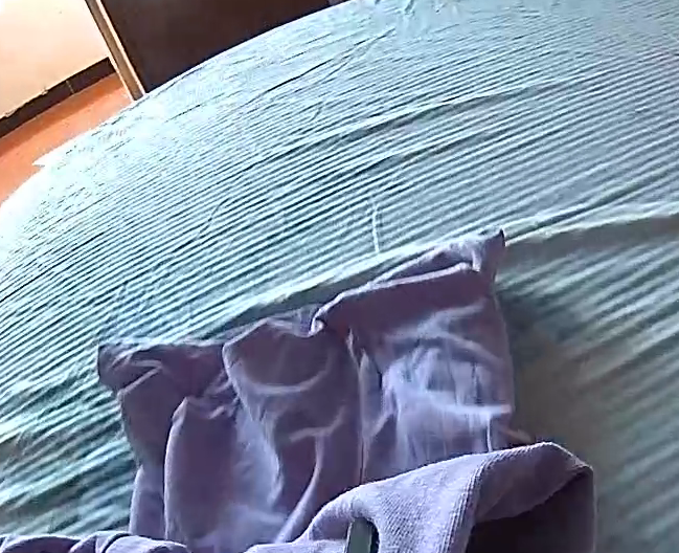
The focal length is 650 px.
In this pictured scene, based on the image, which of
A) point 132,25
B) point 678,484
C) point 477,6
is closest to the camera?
point 678,484

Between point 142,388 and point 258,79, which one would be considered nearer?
point 142,388

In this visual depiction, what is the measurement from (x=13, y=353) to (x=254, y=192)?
0.707 feet

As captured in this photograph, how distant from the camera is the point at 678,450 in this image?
0.224 metres

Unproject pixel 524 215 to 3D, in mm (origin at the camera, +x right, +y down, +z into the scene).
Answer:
(106, -37, 361)

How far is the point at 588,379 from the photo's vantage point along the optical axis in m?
0.263

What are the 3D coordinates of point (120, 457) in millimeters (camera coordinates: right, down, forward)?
(-117, 92, 317)

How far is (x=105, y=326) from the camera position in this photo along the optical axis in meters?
0.411

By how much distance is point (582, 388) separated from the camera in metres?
0.262

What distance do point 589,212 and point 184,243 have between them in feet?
0.898

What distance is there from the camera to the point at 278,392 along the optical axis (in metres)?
0.276

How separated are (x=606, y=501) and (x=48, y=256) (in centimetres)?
48.2

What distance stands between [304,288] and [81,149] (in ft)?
1.506

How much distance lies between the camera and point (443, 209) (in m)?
0.387

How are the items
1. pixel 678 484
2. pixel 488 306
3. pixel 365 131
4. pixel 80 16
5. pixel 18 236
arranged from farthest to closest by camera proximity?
pixel 80 16 → pixel 18 236 → pixel 365 131 → pixel 488 306 → pixel 678 484

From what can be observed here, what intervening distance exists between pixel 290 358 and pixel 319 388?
23mm

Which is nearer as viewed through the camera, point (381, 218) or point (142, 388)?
point (142, 388)

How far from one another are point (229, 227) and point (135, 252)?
7.9cm

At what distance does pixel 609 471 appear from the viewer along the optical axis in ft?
0.748

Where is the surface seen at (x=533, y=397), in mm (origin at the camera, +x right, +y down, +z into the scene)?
(84, 51, 266)

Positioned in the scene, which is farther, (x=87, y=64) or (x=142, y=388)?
(x=87, y=64)

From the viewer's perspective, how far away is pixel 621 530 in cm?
20.8

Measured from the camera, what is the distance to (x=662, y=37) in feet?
1.630
